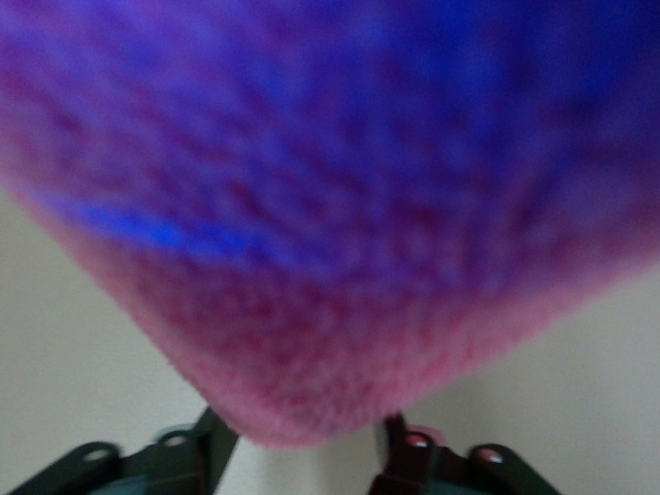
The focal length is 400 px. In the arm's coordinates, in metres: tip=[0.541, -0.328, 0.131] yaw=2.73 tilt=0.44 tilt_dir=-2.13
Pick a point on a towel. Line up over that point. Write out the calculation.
Towel: pixel (337, 200)
Going straight down, the gripper lands at: (308, 403)
Offset right in the image ≈ 0.008 m
Offset up in the image ≈ 0.057 m
Image right, in the arm's axes = (cos(yaw), sin(yaw)) = (cos(2.73), sin(2.73)) = (-0.916, 0.400)
Image up, in the arm's axes = (-sin(yaw), cos(yaw)) = (-0.400, -0.916)
Move = offset right * image right + offset up * image up = 0.008 * (-0.916, 0.400) + 0.057 * (-0.400, -0.916) = (-0.030, -0.049) m
Goal = tip + move = (0.541, -0.328) + (-0.030, -0.049) = (0.511, -0.377) m
Distance to move = sqrt((-0.030)^2 + (-0.049)^2) = 0.057 m
Lined up before moving (within 0.02 m)? 0.057 >= 0.02, so no
